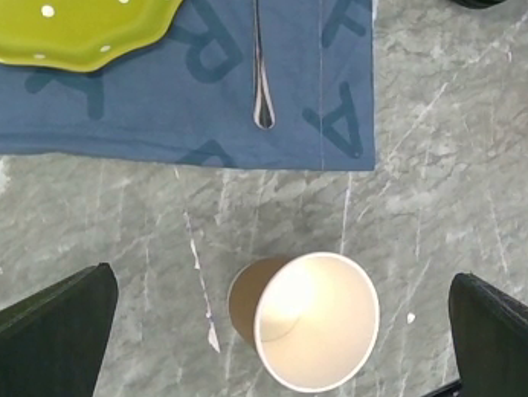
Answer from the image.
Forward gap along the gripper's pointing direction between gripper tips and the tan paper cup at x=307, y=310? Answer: Around 0.156 m forward.
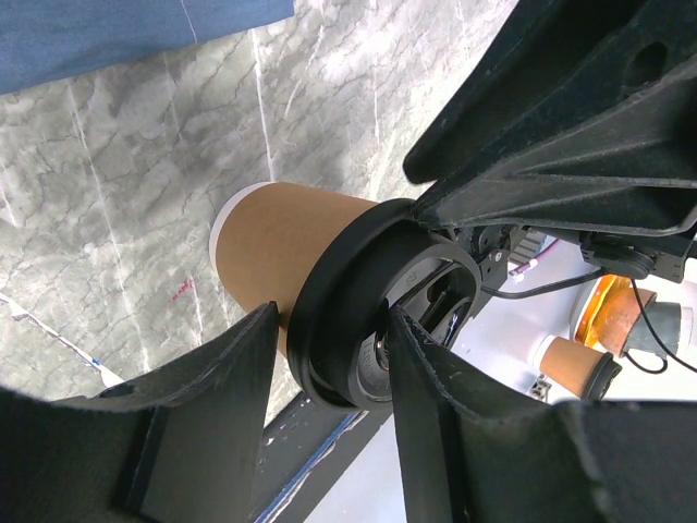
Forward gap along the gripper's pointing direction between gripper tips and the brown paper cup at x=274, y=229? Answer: Around 0.034 m forward.
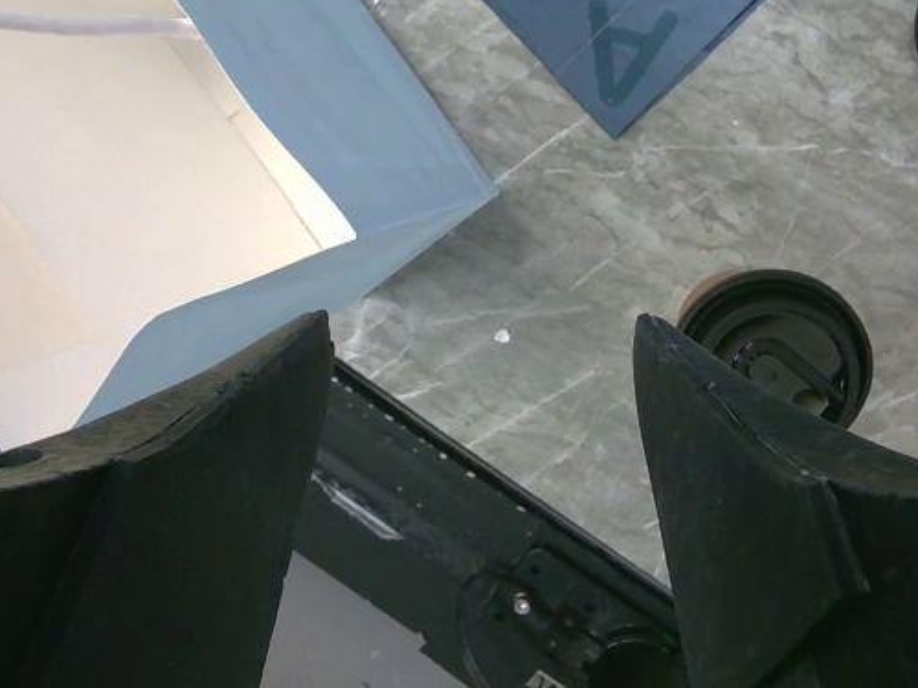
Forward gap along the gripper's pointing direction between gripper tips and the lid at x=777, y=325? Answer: Around 0.093 m forward.
